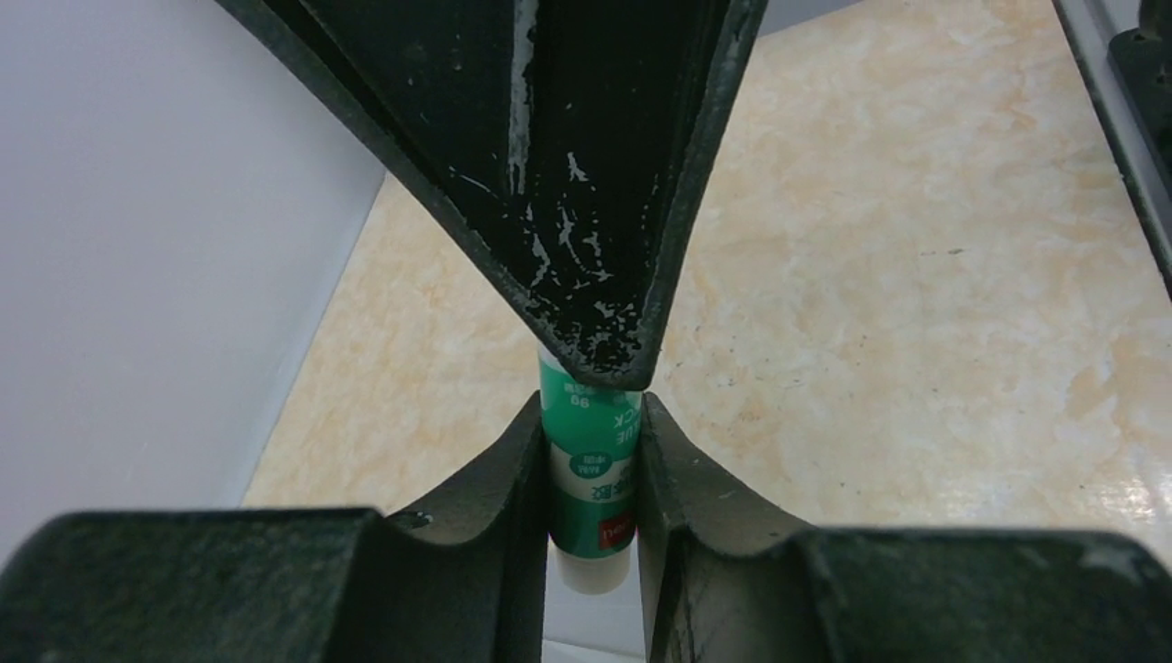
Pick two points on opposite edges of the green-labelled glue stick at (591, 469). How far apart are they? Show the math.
Physical size ≈ 1.6 cm
Endpoints: (551, 471), (633, 468)
Size in the image = √((633 - 551)² + (471 - 468)²) = 82 px
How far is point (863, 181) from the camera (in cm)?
41.7
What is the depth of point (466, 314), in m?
0.557
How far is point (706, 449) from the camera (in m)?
0.371
